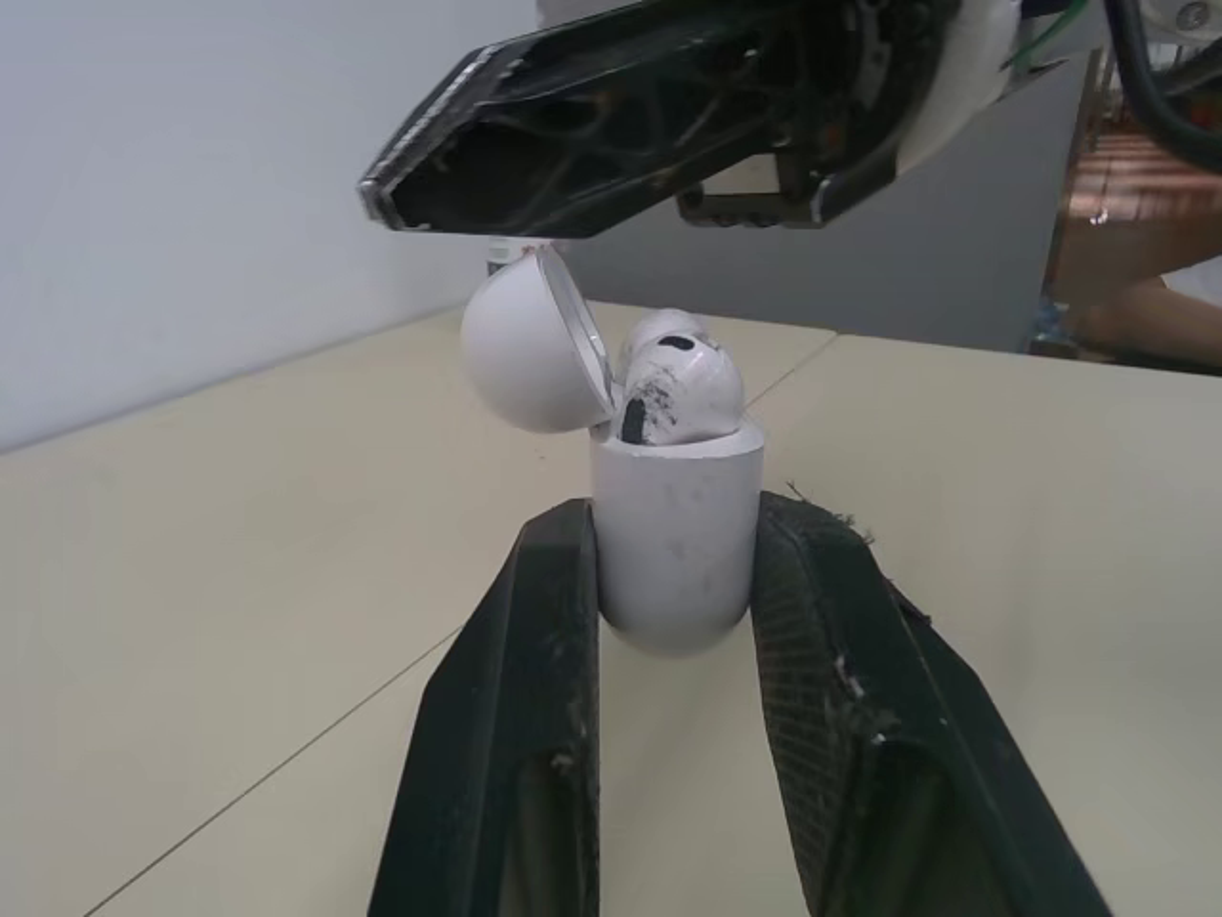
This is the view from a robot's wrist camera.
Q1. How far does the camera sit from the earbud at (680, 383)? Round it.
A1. 0.08 m.

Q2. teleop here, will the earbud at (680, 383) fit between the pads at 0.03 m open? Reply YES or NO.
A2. YES.

